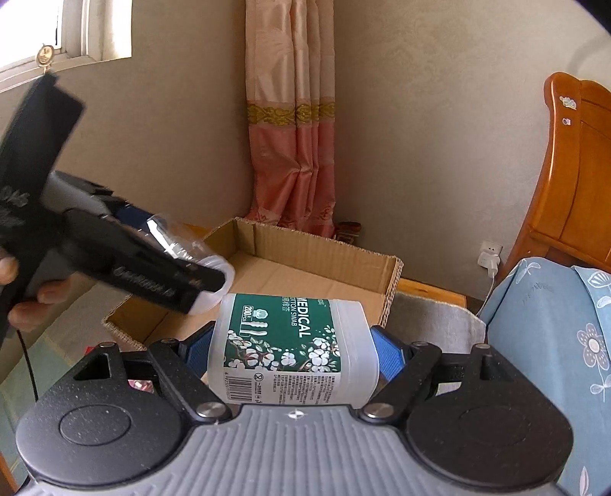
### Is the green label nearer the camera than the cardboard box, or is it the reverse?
The green label, it seems.

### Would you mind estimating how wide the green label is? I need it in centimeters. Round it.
The green label: about 5 centimeters.

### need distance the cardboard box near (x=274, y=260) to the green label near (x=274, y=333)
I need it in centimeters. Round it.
I get 31 centimeters.

